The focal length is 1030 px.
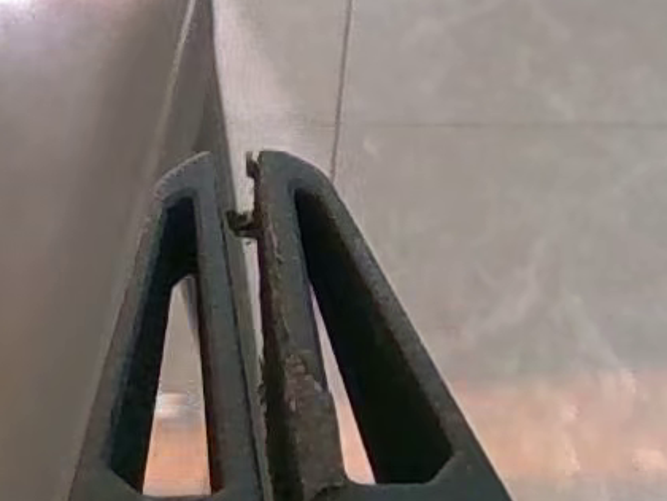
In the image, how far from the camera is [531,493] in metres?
0.98

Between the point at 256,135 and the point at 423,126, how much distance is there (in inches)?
8.67

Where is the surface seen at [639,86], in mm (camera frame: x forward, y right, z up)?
(1420, 396, 217)

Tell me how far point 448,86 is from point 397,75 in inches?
2.92

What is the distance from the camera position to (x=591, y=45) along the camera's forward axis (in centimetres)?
149.8

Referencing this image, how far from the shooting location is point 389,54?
1.50 meters

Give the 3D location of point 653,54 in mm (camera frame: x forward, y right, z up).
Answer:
(1472, 429, 268)

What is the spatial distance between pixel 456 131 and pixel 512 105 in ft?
0.30

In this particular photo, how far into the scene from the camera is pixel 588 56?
1.48 m

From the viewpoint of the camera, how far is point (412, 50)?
4.944 feet

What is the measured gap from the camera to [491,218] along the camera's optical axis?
1252 millimetres

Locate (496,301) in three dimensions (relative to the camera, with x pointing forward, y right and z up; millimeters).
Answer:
(1154, 172, -54)

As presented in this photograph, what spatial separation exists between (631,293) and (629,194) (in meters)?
0.16

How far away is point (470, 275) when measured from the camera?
1.18 meters

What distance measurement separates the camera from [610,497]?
97.5 cm

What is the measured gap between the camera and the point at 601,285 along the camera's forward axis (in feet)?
3.83

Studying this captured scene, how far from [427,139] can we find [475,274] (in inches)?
9.83

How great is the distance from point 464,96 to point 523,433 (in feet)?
1.82
